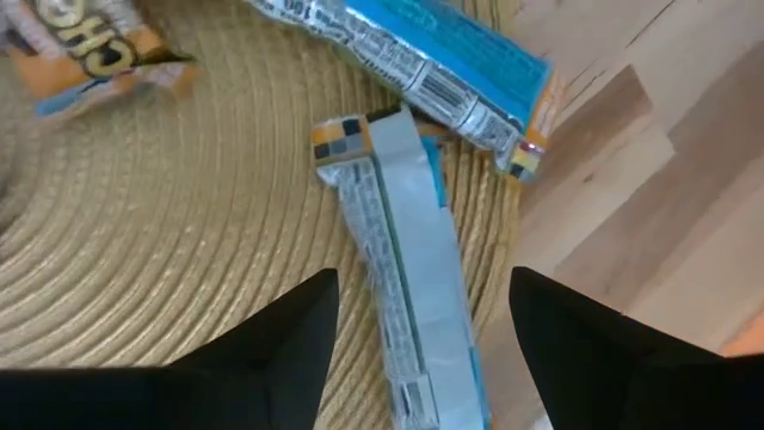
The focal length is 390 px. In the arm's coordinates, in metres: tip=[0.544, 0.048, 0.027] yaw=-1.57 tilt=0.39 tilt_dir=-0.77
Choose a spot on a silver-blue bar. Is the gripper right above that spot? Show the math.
Silver-blue bar: pixel (406, 256)
Spot straight below the gripper: (422, 279)
Error right in the image ≈ -0.005 m
Error up in the image ≈ 0.006 m
Image right, in the arm's axes = (cos(yaw), sin(yaw)) = (cos(-1.57), sin(-1.57)) = (0.001, -1.000)
Image up, in the arm's axes = (-sin(yaw), cos(yaw)) = (1.000, 0.001)
Move = error right × image right + error up × image up = -0.005 × (0.001, -1.000) + 0.006 × (1.000, 0.001) = (0.006, 0.005) m
Goal = tip + move = (0.544, 0.048) + (0.006, 0.005) = (0.550, 0.053) m
Distance to move = √(0.006² + 0.005²) = 0.008 m
Lined up (within 0.02 m)? 0.008 < 0.02, so yes
